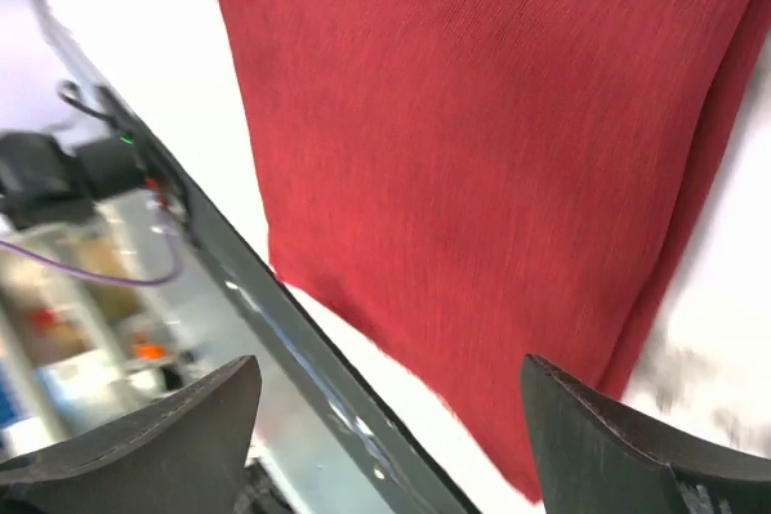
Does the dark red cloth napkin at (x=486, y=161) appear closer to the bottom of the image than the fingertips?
No.

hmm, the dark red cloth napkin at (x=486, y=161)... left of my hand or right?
Right.

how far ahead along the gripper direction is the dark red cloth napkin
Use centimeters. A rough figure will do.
7cm.

